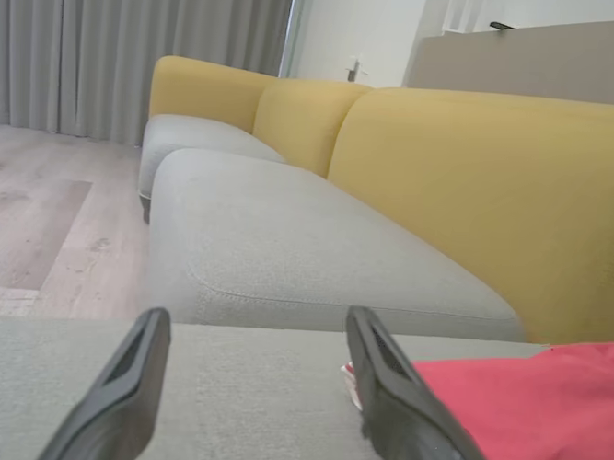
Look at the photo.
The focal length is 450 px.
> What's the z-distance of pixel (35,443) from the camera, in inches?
Around 8.1 inches.
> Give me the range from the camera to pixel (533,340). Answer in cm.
Somewhere near 76.7 centimeters.
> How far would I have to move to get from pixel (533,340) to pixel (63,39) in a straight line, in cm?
Close to 340.9 centimeters.
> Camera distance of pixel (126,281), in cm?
120.6 centimeters.
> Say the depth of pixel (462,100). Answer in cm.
It's roughly 113.9 centimeters from the lens.
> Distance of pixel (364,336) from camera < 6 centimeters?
Nope.
